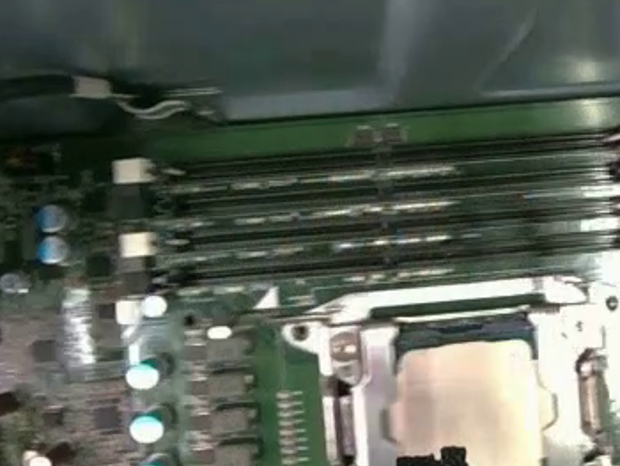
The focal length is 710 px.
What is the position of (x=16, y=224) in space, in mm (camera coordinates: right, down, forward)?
(-85, -3, 216)

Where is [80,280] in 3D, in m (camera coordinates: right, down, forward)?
(-0.066, 0.014, 0.215)

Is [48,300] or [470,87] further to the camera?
[48,300]

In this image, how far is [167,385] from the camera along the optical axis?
0.700ft

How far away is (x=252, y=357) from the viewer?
212 millimetres

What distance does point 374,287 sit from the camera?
0.21 meters

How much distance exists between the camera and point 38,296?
216 mm

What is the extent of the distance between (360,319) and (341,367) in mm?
15

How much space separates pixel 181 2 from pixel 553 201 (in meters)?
0.13

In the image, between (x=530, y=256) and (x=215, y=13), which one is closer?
(x=215, y=13)

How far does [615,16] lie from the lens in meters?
0.13

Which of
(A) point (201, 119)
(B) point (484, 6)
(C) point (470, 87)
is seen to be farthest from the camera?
(A) point (201, 119)

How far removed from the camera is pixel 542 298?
0.20m

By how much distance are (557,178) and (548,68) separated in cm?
4.2

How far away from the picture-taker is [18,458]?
0.707 ft

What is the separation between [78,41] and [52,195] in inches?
3.30

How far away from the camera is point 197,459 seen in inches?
8.35

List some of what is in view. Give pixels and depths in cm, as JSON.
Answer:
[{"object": "case wall", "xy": [399, 9], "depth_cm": 12.7}, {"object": "cpu cover", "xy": [344, 388], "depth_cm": 20.6}]
